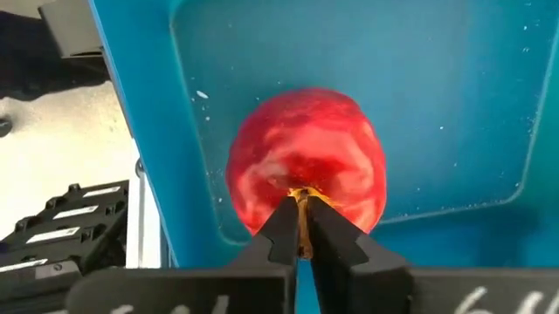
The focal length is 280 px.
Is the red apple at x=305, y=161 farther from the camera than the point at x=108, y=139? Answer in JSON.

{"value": false}

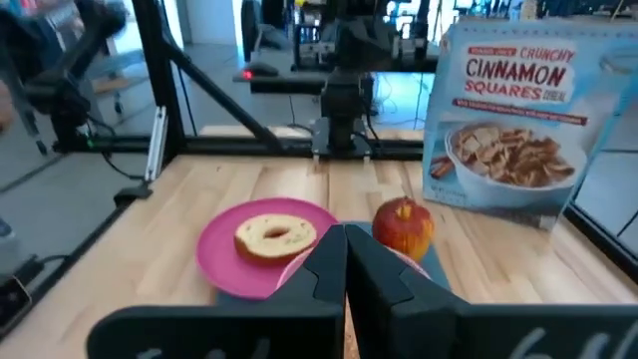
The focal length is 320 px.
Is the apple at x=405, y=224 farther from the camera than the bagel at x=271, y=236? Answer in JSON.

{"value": false}

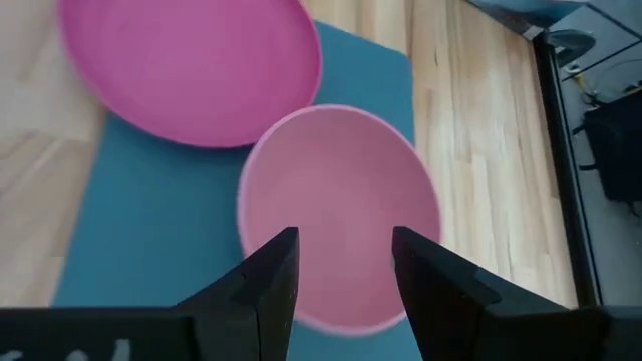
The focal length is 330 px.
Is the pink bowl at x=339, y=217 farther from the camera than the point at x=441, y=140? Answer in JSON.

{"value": false}

